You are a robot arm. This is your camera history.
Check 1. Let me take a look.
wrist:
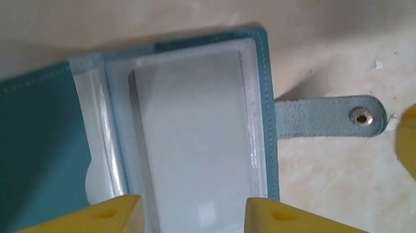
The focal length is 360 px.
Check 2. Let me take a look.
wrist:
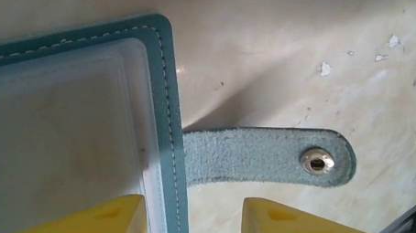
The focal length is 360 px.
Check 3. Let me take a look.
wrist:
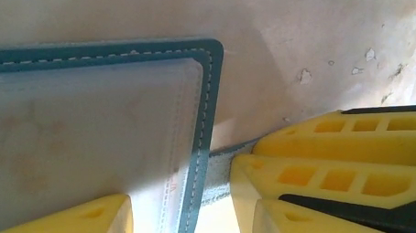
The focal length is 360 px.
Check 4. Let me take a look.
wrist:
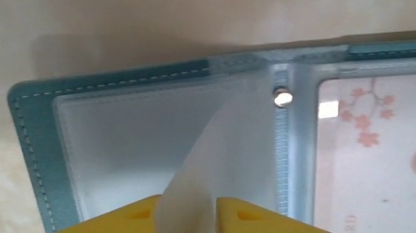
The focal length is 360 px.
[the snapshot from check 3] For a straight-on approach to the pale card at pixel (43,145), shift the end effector 1.3 inches to the left and 1.0 inches up.
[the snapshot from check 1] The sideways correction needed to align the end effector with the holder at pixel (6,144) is 2.9 inches to the left.
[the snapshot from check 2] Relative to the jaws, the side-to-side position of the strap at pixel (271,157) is 1.0 inches to the right.
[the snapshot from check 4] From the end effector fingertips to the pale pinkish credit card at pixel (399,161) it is 2.7 inches.
